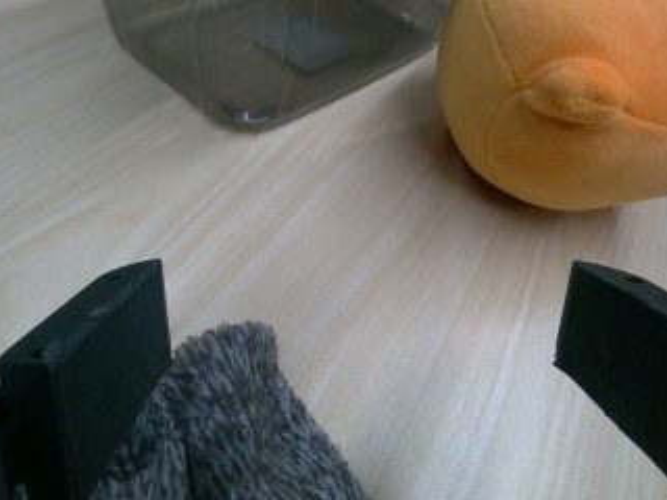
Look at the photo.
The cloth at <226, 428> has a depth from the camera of 11.4 centimetres.
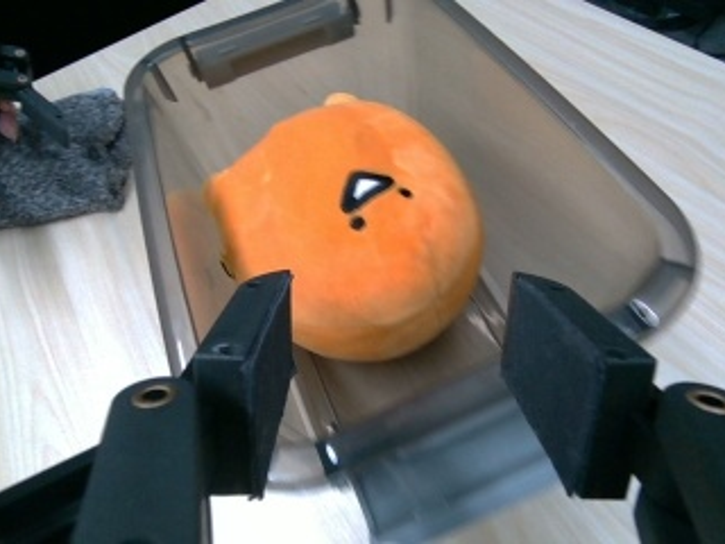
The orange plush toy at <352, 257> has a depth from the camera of 19.9 centimetres.
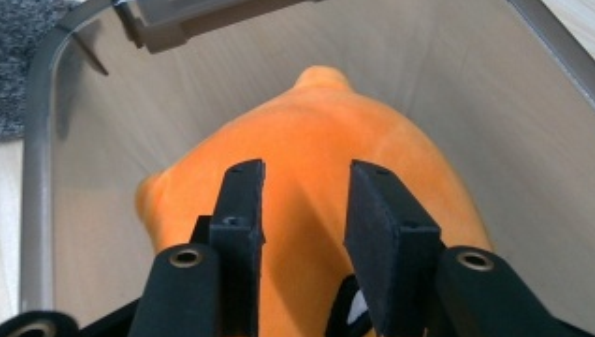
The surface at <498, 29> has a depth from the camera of 14.0 centimetres.
